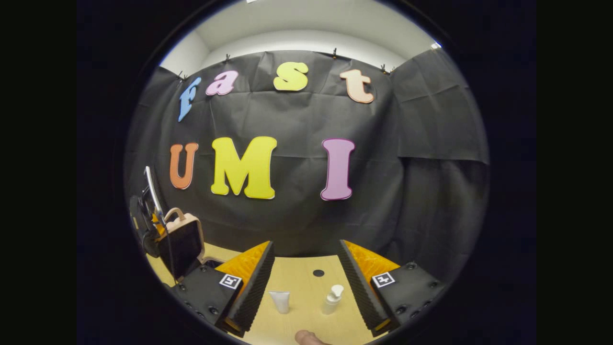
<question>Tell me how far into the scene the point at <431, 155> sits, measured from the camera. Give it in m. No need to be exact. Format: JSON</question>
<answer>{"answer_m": 0.58}</answer>
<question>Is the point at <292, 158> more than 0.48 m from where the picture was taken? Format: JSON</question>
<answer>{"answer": true}</answer>
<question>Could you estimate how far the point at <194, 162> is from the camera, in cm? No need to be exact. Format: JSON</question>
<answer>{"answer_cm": 68}</answer>
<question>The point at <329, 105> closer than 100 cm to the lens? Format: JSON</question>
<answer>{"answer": true}</answer>
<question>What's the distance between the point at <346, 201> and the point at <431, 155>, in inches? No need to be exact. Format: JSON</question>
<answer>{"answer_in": 21}</answer>
